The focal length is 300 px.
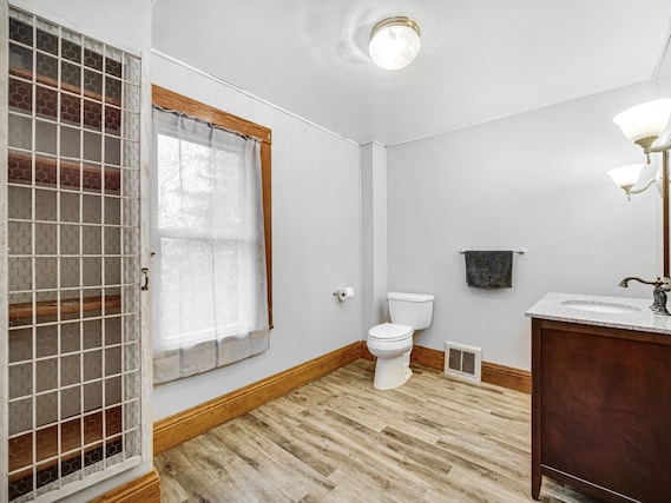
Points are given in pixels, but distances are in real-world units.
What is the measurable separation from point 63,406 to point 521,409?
2581mm

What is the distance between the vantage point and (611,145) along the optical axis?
1.99 meters

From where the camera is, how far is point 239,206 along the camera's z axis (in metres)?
2.09

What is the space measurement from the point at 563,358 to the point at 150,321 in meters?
1.80

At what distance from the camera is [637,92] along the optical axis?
6.29 feet

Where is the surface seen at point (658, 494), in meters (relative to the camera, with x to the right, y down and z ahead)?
(1.23, 0.92, 1.09)

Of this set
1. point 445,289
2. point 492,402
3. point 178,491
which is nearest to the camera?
point 178,491

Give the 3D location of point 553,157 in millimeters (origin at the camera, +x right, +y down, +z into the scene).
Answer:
(1664, -717, 2223)

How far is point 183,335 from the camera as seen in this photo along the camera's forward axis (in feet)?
6.00

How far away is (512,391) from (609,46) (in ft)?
7.75

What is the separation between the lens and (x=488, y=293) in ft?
8.28

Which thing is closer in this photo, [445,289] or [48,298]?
[48,298]

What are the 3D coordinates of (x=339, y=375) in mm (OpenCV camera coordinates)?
(42, 1118, 2738)

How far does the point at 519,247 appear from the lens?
2383 millimetres

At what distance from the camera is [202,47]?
5.60 ft

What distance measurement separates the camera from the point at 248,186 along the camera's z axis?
2129mm

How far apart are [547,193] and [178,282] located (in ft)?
8.71

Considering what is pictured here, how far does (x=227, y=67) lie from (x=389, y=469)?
8.07 ft

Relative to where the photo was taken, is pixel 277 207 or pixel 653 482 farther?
pixel 277 207

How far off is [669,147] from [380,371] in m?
2.14

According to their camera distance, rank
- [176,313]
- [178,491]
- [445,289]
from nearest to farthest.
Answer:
1. [178,491]
2. [176,313]
3. [445,289]

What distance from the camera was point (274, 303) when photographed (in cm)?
235

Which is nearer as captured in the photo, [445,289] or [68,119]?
[68,119]
